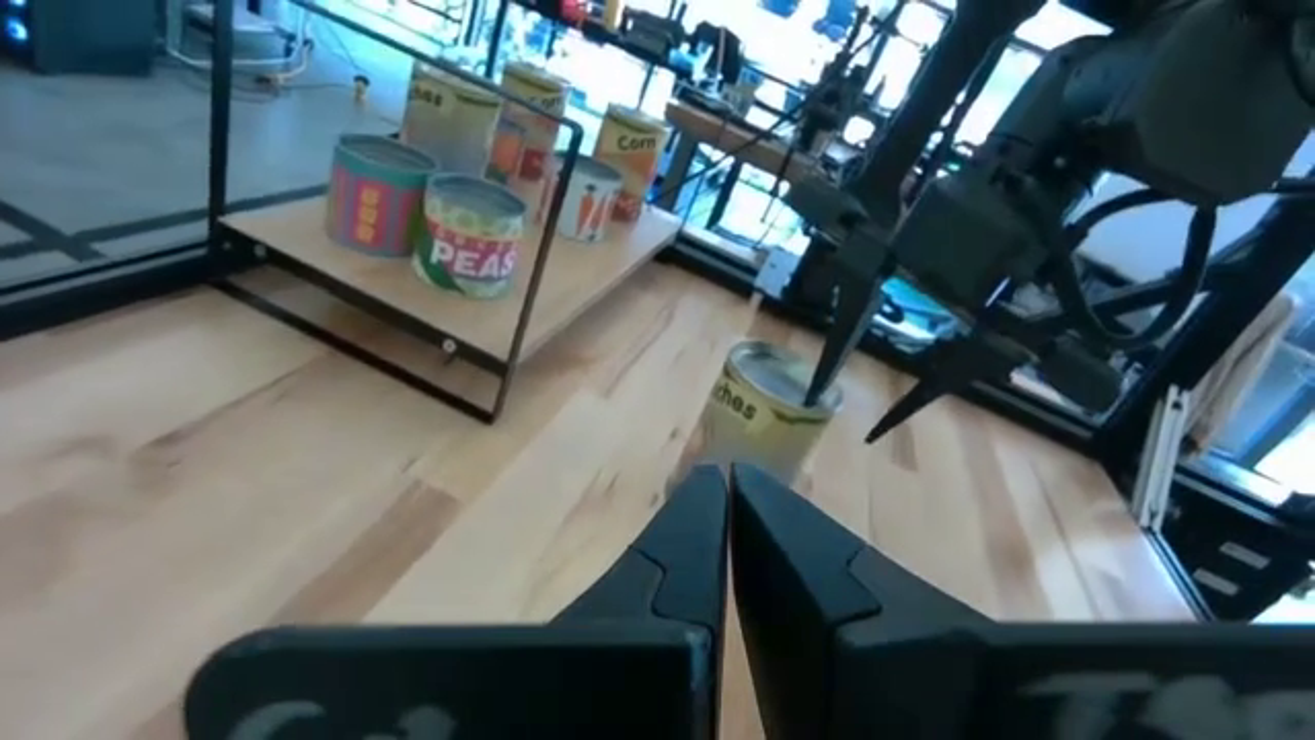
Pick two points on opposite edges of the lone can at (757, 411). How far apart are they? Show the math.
Physical size ≈ 6.3 cm
Opposite edges: (711, 391), (818, 438)
Size in pixels = √((818 - 711)² + (438 - 391)²) = 117 px
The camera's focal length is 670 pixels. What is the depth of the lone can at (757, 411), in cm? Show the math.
Depth = focal length · physical size / size in pixels = 670 · 6.3 / 117 = 36.1 cm
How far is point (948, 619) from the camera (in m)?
0.057
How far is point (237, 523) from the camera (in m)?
0.279
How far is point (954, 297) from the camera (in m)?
0.301
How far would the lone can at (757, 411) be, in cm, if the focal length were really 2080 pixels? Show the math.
Depth = focal length · physical size / size in pixels = 2080 · 6.3 / 117 = 112.0 cm
